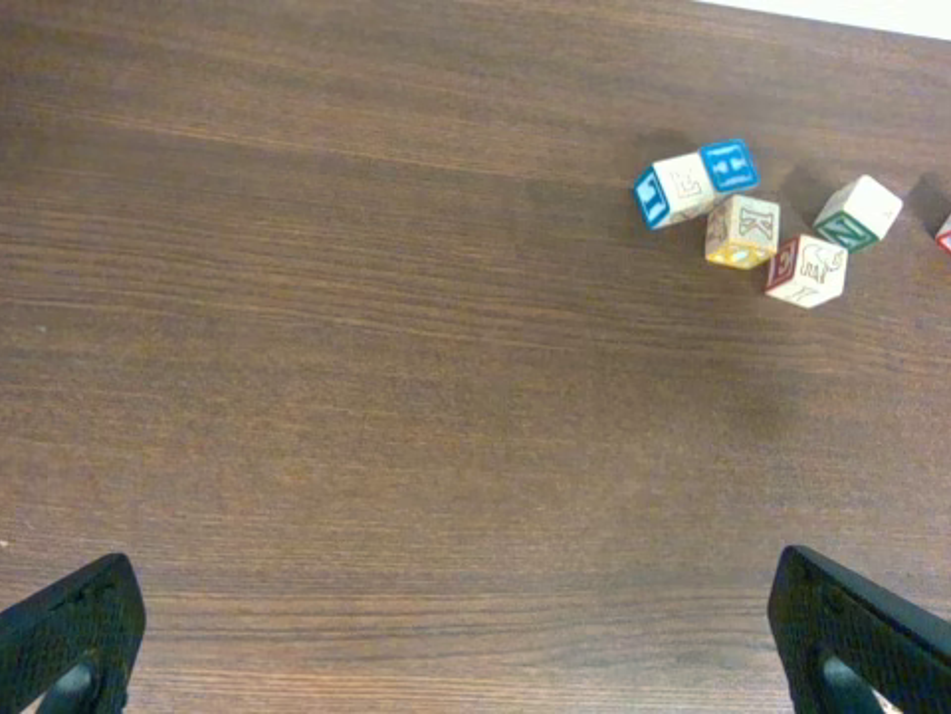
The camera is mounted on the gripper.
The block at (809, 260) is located 35 cm from the end effector's fingertips.
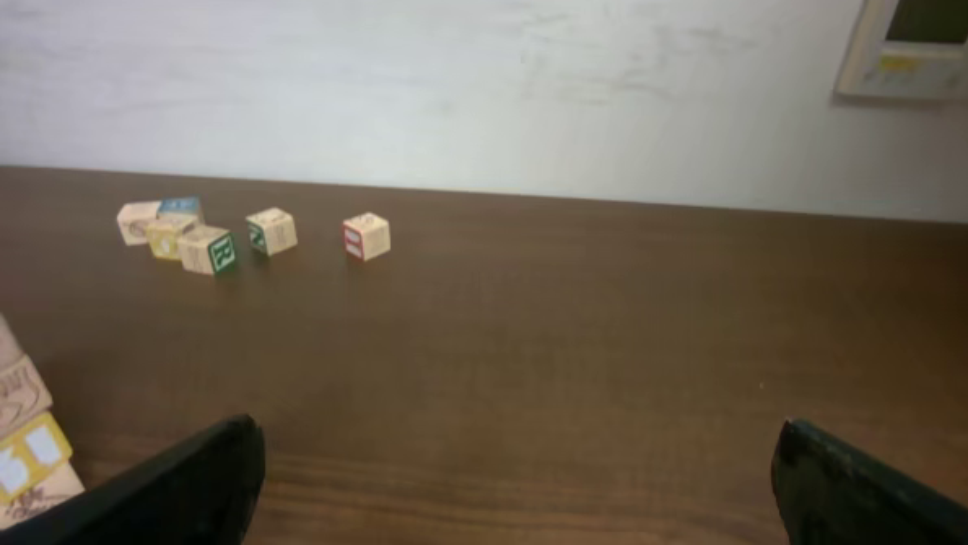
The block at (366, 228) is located 40 cm from the end effector's fingertips.
